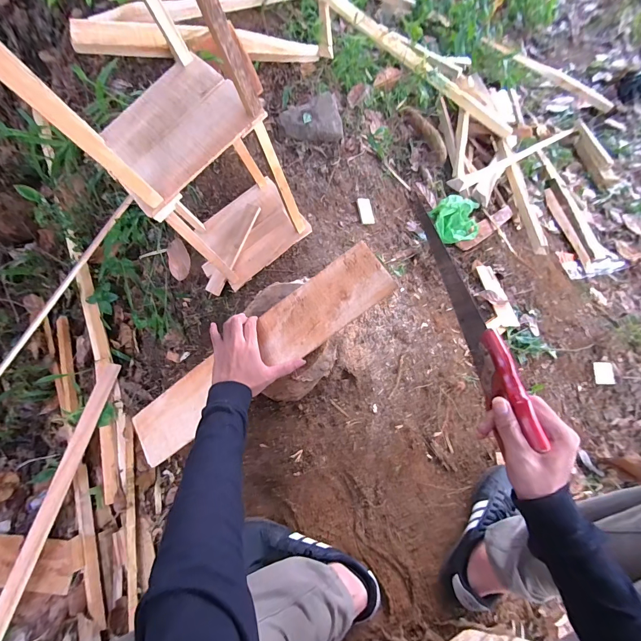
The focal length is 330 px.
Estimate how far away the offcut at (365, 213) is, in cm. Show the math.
Edges: (362, 197), (369, 225)
True size: about 7.7 cm
Size in pixels = sqrt((369 - 362)^2 + (225 - 197)^2) = 29 px
Distance = focal length * true size / size in pixels = 330 * 7.7 / 29 = 87.6 cm
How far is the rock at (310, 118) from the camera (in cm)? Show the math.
Edges: (278, 118), (341, 118)
True size: about 17.3 cm
Size in pixels = 341 - 278 = 63 px
Distance = focal length * true size / size in pixels = 330 * 17.3 / 63 = 90.6 cm
